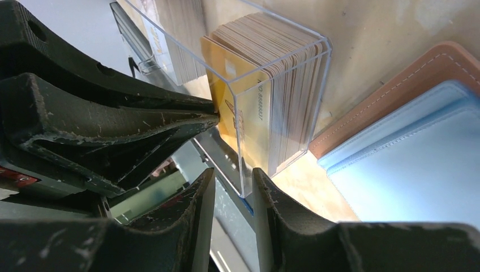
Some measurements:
Q: How far left/right must the TCP travel to sit in line with the brown card holder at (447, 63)? Roughly is fine.
A: 8 centimetres to the right
Q: How far must I translate sideways so my jaws align with the wallet at (402, 170)? Roughly is fine.
A: 8 centimetres to the right
